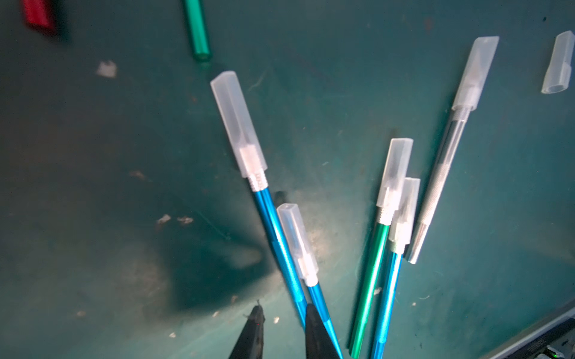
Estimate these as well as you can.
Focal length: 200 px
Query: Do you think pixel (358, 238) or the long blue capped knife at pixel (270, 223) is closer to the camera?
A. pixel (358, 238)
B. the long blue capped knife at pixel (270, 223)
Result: B
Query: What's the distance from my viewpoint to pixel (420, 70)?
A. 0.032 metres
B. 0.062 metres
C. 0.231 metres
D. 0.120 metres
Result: D
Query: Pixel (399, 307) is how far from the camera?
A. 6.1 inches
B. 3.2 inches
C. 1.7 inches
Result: A
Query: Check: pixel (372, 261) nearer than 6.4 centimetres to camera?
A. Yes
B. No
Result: B
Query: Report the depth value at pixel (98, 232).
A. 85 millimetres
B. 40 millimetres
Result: A
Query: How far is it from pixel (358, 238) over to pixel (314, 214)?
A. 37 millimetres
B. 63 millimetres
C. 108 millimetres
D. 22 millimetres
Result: A
